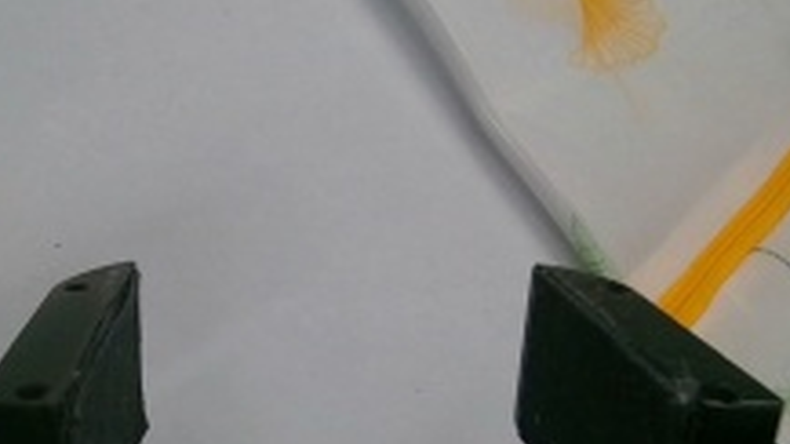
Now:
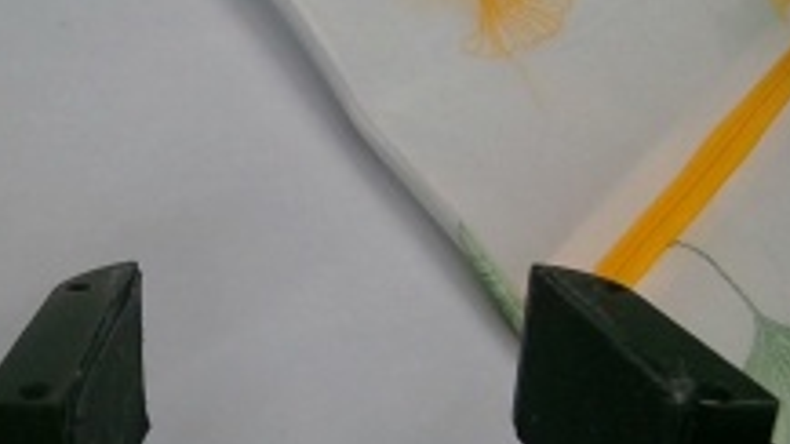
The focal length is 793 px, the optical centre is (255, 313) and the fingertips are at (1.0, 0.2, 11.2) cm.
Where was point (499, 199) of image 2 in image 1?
[608, 198]
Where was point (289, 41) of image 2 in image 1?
[422, 43]
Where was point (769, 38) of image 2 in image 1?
out of view
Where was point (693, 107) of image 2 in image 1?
[771, 128]
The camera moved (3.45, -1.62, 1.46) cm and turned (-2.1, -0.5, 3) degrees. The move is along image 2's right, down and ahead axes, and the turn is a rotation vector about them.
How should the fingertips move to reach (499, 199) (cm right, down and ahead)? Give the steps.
Match in image 1: (608, 198)
Lens distortion: small
Corrected for the turn = (608, 198) rotated by (2.1, 0.5, -3) degrees = (611, 149)
Parallax in x = 611 - 499 = 112 px
Pixels from centre = 611 - 255 = 356 px
Depth = (focal length · move right - pixels from centre · move ahead) / parallax = (793 · 3.45 - 356 · 1.46) / 112 = (2735.85 - 519.76) / 112 = 2216.09 / 112 = 19.8 cm
Right of the camera = (x - centre x) · depth / focal length = (499 - 255) · 19.8 / 793 = 6.1 cm
Down from the camera = (y - centre y) · depth / focal length = (199 - 313) · 19.8 / 793 = -2.8 cm
Offset = (right, down, depth) - fingertips = (6.1, -2.8, 19.8) - (1.0, 0.2, 11.2) = (5.1, -3.0, 8.6) cm
Between the fingers? no
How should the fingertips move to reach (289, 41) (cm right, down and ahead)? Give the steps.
Match in image 1: (422, 43)
Lens distortion: small
Corrected for the turn = (422, 43) rotated by (2.1, 0.5, -3) degrees = (416, 1)
Parallax in x = 416 - 289 = 127 px
Pixels from centre = 416 - 255 = 161 px
Depth = (focal length · move right - pixels from centre · move ahead) / parallax = (793 · 3.45 - 161 · 1.46) / 127 = (2735.85 - 235.06) / 127 = 2500.79 / 127 = 19.7 cm
Right of the camera = (x - centre x) · depth / focal length = (289 - 255) · 19.7 / 793 = 0.8 cm
Down from the camera = (y - centre y) · depth / focal length = (41 - 313) · 19.7 / 793 = -6.8 cm
Offset = (right, down, depth) - fingertips = (0.8, -6.8, 19.7) - (1.0, 0.2, 11.2) = (-0.2, -7.0, 8.5) cm
Between the fingers? no
